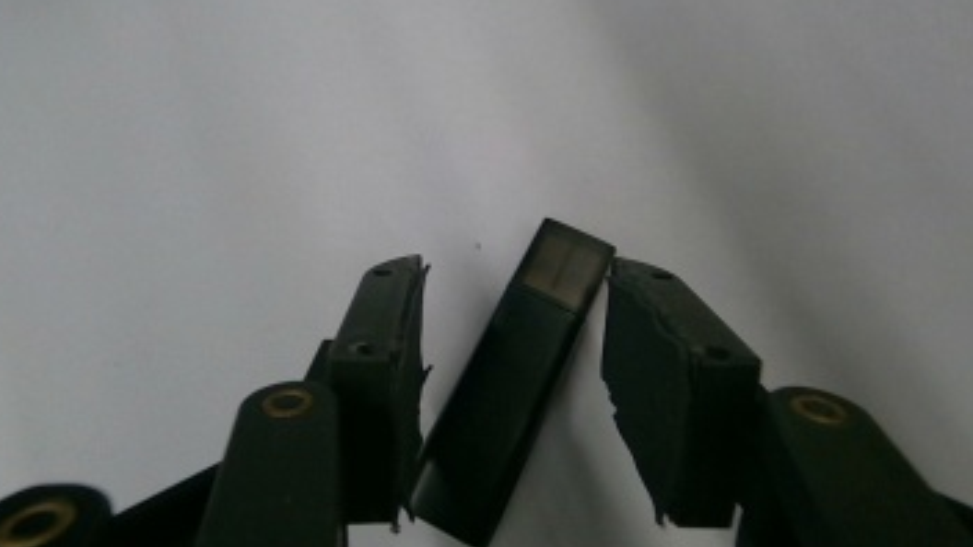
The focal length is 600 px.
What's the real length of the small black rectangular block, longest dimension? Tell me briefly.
The real-world length of the small black rectangular block comes to approximately 6cm.
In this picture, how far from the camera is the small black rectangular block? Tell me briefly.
From the viewpoint of this photo, the small black rectangular block is 11cm away.
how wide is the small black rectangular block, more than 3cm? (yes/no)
No
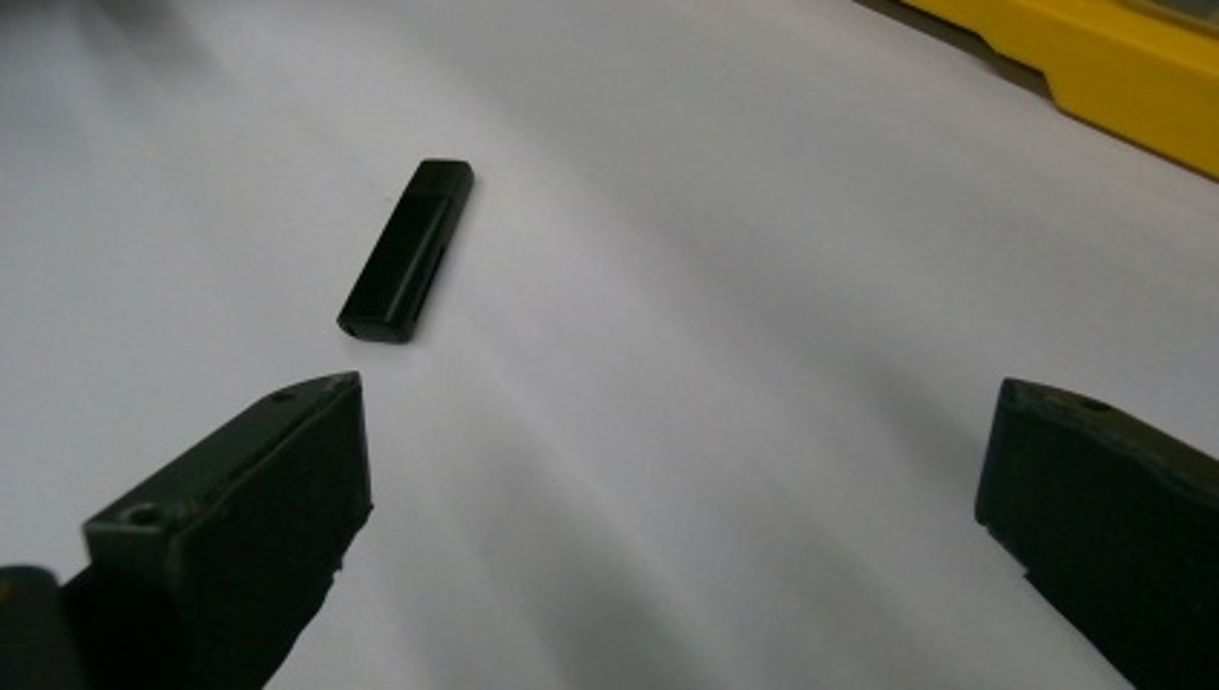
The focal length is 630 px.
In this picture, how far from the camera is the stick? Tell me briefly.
From the viewpoint of this photo, the stick is 16cm away.
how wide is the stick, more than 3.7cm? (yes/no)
No
